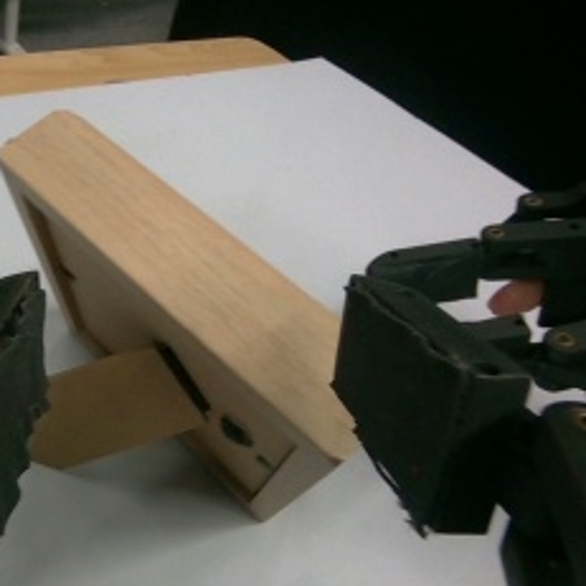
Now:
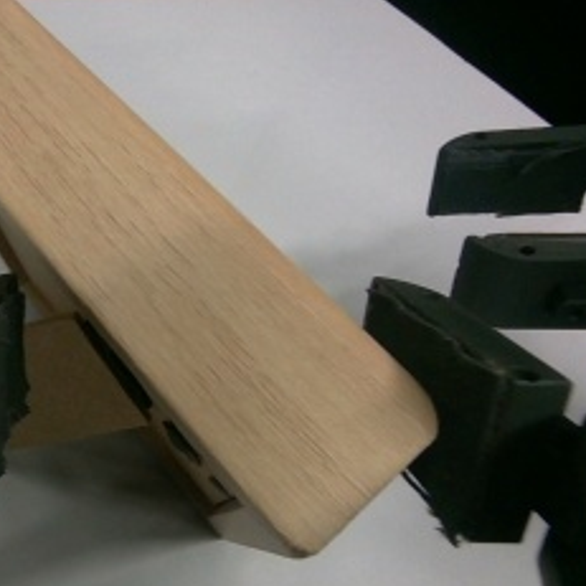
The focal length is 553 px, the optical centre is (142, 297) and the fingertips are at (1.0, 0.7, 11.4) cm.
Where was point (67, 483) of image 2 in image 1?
[125, 487]
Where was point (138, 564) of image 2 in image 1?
[185, 548]
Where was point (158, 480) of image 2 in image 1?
[204, 483]
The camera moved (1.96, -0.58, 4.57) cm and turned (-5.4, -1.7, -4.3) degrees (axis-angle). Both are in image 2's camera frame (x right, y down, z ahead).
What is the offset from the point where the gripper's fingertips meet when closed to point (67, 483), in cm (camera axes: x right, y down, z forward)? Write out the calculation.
Same point in image 1: (125, 487)
Lens distortion: small
Corrected for the turn = (125, 487) rotated by (5.4, 1.7, 4.3) degrees = (130, 429)
Shift in x = 130 - 67 = 63 px
Pixels from centre = 130 - 142 = -12 px
Depth = (focal length · move right - pixels from centre · move ahead) / shift = (553 · 1.96 - (-12) · 4.57) / 63 = (1083.88 - (-54.84)) / 63 = 1138.72 / 63 = 18.1 cm
Right of the camera = (x - centre x) · depth / focal length = (67 - 142) · 18.1 / 553 = -2.5 cm
Down from the camera = (y - centre y) · depth / focal length = (483 - 297) · 18.1 / 553 = 6.1 cm
From the fingertips = (right, down, depth) - fingertips = (-2.5, 6.1, 18.1) - (1.0, 0.7, 11.4) = (-3.5, 5.4, 6.7) cm
Would the fingertips close on that exact spot? no
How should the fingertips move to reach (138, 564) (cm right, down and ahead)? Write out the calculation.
Same point in image 1: (185, 548)
Lens distortion: small
Corrected for the turn = (185, 548) rotated by (5.4, 1.7, 4.3) degrees = (183, 491)
Shift in y = 491 - 564 = -73 px
Pixels from centre = 491 - 297 = 194 px
Depth = (focal length · move down - pixels from centre · move ahead) / shift = (553 · (-0.58) - 194 · 4.57) / (-73) = (-320.74 - 886.58) / (-73) = -1207.32 / (-73) = 16.5 cm
Right of the camera = (x - centre x) · depth / focal length = (138 - 142) · 16.5 / 553 = -0.1 cm
Down from the camera = (y - centre y) · depth / focal length = (564 - 297) · 16.5 / 553 = 8.0 cm
From the fingertips = (right, down, depth) - fingertips = (-0.1, 8.0, 16.5) - (1.0, 0.7, 11.4) = (-1.1, 7.3, 5.1) cm
Would the fingertips close on that exact spot? no
